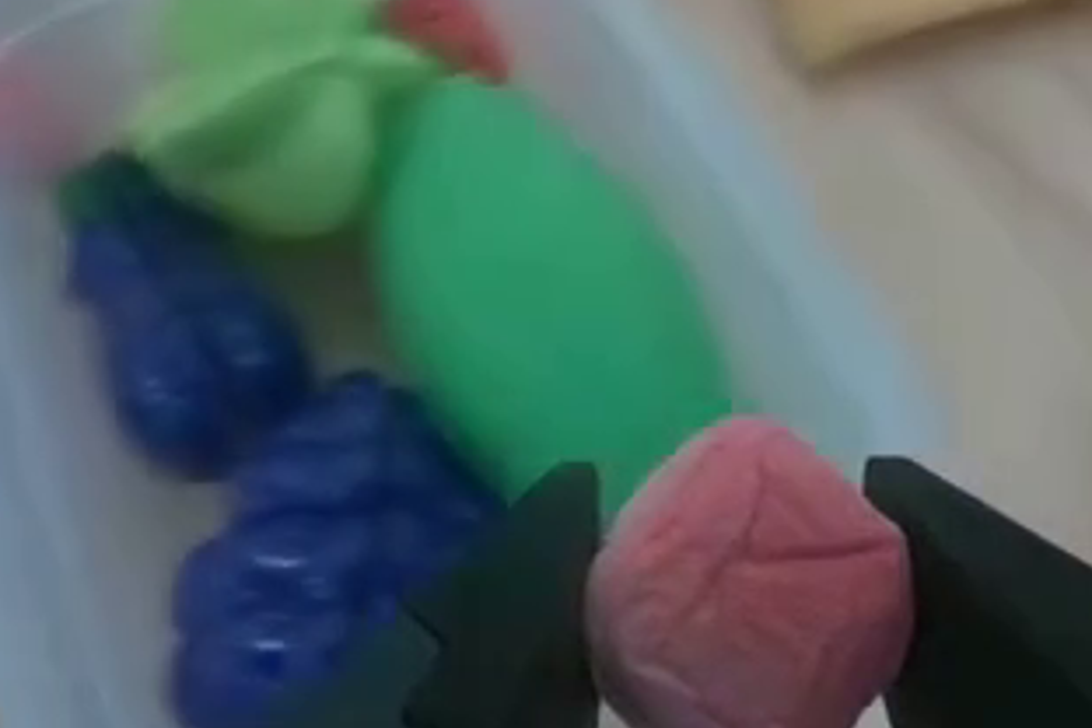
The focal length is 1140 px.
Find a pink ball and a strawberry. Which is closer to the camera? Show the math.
Pink ball: at (747, 579), depth ≈ 8.5 cm
Strawberry: at (428, 15), depth ≈ 21.3 cm
Depths: 8.5 < 21.3
Answer: pink ball
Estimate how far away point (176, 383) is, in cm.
17.5
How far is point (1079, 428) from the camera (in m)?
0.200
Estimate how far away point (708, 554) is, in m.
0.085
